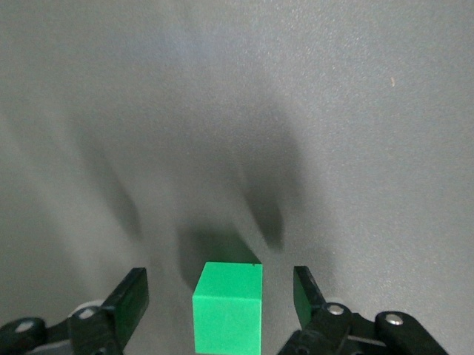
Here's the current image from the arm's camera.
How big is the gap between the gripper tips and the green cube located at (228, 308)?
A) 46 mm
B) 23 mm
B) 23 mm
